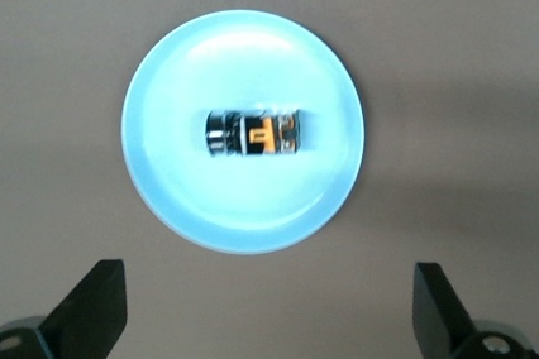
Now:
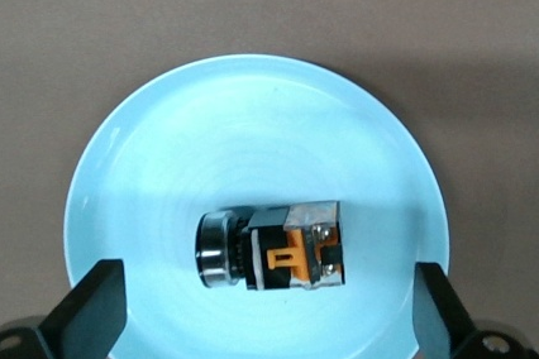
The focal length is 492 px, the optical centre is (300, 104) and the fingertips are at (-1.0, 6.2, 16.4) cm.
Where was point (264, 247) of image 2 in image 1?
[248, 128]
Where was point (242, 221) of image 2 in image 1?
[235, 115]
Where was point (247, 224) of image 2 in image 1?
[238, 115]
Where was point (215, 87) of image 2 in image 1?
[222, 32]
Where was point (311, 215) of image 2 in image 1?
[278, 112]
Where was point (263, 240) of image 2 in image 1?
[247, 123]
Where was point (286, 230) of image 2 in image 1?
[262, 119]
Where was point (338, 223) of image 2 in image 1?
[294, 117]
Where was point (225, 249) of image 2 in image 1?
[224, 132]
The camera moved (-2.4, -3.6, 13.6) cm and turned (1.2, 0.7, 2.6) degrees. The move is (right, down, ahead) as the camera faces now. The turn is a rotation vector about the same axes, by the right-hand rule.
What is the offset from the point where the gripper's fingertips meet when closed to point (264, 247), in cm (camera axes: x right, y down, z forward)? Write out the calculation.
Match in image 1: (248, 128)
Lens distortion: small
Corrected for the turn = (248, 128) rotated by (-1.2, -0.7, -2.6) degrees = (243, 141)
Disparity in y = 141 − 247 = -106 px
Pixels from centre = 141 − 104 = 37 px
Depth = (focal length × move down − pixels from centre × move ahead) / disparity = (492 × (-3.6) − 37 × 13.6) / (-106) = (-1771.2 − 503.2) / (-106) = -2274.4 / (-106) = 21.5 cm
Right of the camera = (x − centre x) × depth / focal length = (264 − 300) × 21.5 / 492 = -1.6 cm
Down from the camera = (y − centre y) × depth / focal length = (247 − 104) × 21.5 / 492 = 6.2 cm
From the fingertips = (right, down, depth) − fingertips = (-1.6, 6.2, 21.5) − (-1.0, 6.2, 16.4) = (-0.6, 0.0, 5.1) cm
Would the fingertips close on that exact spot? no
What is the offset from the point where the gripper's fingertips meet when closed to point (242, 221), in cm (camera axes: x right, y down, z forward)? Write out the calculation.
Match in image 1: (235, 115)
Lens distortion: small
Corrected for the turn = (235, 115) rotated by (-1.2, -0.7, -2.6) degrees = (230, 128)
Disparity in y = 128 − 221 = -93 px
Pixels from centre = 128 − 104 = 24 px
Depth = (focal length × move down − pixels from centre × move ahead) / disparity = (492 × (-3.6) − 24 × 13.6) / (-93) = (-1771.2 − 326.4) / (-93) = -2097.6 / (-93) = 22.6 cm
Right of the camera = (x − centre x) × depth / focal length = (242 − 300) × 22.6 / 492 = -2.7 cm
Down from the camera = (y − centre y) × depth / focal length = (221 − 104) × 22.6 / 492 = 5.4 cm
From the fingertips = (right, down, depth) − fingertips = (-2.7, 5.4, 22.6) − (-1.0, 6.2, 16.4) = (-1.7, -0.8, 6.2) cm
Would the fingertips close on that exact spot? no
